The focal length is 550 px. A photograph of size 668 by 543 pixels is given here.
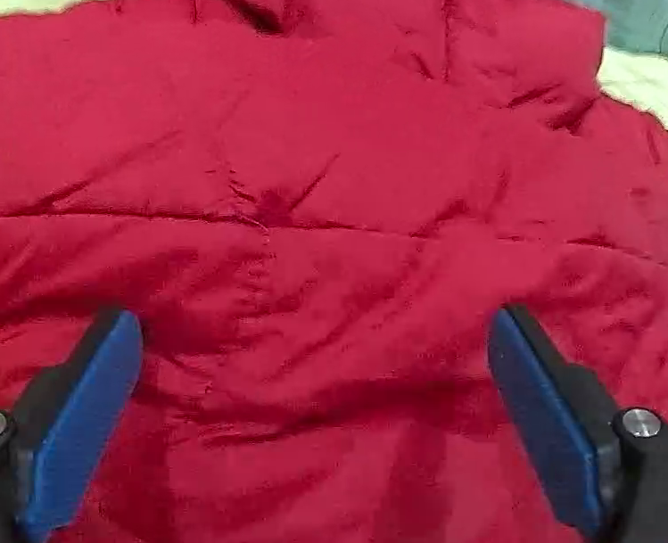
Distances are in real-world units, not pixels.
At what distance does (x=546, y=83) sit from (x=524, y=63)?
0.75 inches

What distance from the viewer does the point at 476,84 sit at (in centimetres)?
27.7

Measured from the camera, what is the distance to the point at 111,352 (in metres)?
0.104

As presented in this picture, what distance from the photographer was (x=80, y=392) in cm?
8.9

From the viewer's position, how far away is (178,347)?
5.16 inches

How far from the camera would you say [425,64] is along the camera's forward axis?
0.267 m

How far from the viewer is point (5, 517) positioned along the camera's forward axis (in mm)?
61

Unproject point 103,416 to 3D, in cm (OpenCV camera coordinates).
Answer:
(-4.3, 2.9, 9.7)

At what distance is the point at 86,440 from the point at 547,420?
3.19 inches

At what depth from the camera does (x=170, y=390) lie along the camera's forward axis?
0.128 m

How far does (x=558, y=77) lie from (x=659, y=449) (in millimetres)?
285

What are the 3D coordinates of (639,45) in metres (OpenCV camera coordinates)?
(0.290, -0.197, 0.426)

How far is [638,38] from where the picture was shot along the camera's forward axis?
16.48 inches

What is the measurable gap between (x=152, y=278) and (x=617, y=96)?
40.5 centimetres

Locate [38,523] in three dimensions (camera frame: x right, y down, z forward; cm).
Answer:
(-4.1, 3.9, 6.6)

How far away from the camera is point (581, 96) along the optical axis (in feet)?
1.036
